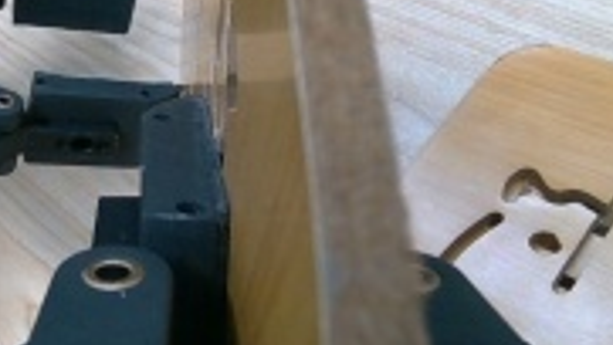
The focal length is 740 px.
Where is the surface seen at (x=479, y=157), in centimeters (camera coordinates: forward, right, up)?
(18.9, 4.0, 0.4)

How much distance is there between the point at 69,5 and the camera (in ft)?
0.763

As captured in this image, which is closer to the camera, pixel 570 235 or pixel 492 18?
pixel 570 235

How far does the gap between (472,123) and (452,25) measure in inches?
1.74

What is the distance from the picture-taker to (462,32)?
22.4 cm

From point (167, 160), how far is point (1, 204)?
0.485 ft

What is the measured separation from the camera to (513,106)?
19.5 cm

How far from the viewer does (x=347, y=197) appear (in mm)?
54

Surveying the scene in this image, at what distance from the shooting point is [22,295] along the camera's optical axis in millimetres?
201

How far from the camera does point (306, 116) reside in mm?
56

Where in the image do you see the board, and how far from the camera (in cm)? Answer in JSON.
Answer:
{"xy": [296, 69], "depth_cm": 5.9}

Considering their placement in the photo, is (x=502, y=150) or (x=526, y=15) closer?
(x=502, y=150)

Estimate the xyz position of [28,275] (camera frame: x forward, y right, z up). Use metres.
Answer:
(0.204, -0.080, -0.030)

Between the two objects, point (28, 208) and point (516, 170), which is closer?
point (516, 170)

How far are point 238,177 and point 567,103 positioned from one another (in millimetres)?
131

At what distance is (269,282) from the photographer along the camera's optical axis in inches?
2.60

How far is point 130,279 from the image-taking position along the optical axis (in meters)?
0.075

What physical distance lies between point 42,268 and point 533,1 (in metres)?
0.161
